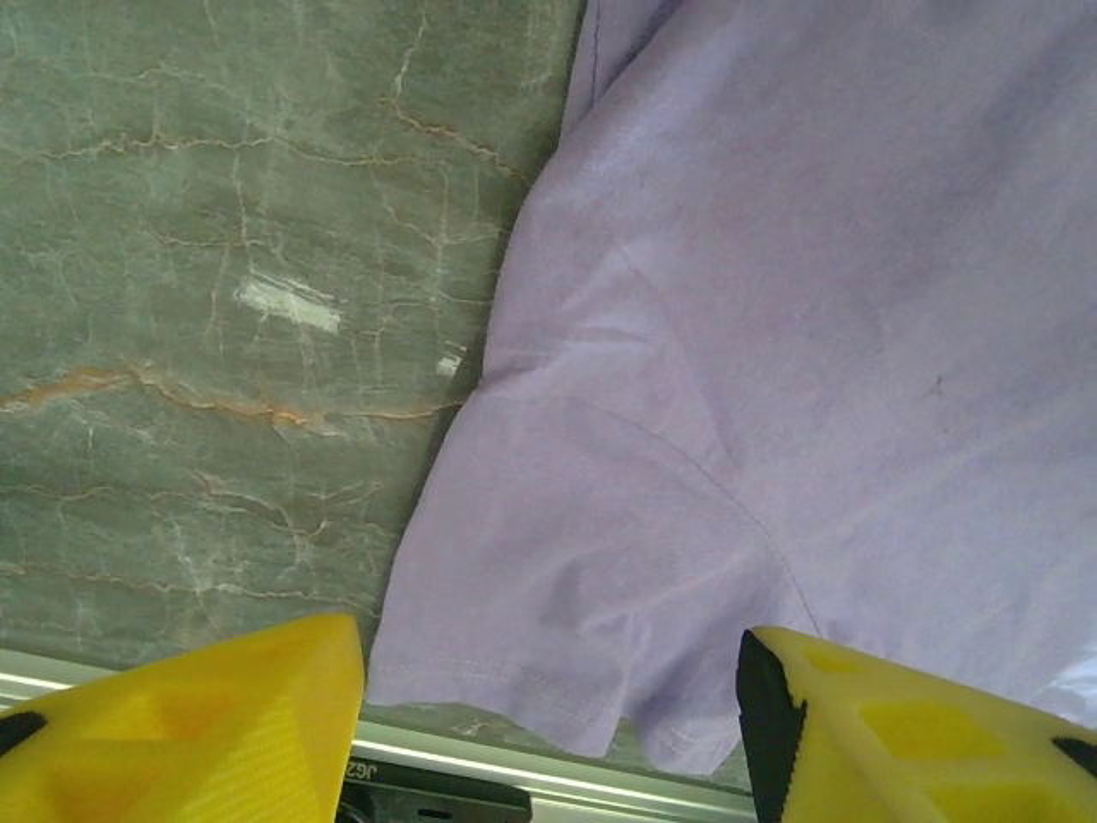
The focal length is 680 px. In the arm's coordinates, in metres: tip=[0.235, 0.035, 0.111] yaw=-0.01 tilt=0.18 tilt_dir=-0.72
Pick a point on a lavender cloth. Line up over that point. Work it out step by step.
Lavender cloth: pixel (785, 393)
Where the gripper would land: (495, 338)
Gap right in the image: about 0.084 m
Gap up in the image: about -0.024 m
Image right, in the arm's axes = (cos(yaw), sin(yaw)) = (cos(-0.01), sin(-0.01)) = (1.000, -0.010)
Image up, in the arm's axes = (-sin(yaw), cos(yaw)) = (0.010, 1.000)
Move = gap right * image right + gap up * image up = 0.084 * (1.000, -0.010) + (-0.024) * (0.010, 1.000) = (0.084, -0.025) m
Goal = tip + move = (0.235, 0.035) + (0.084, -0.025) = (0.319, 0.010) m
Distance to move = sqrt(0.084^2 + (-0.025)^2) = 0.088 m
Already lined up (within 0.02 m)? 0.088 >= 0.02, so no
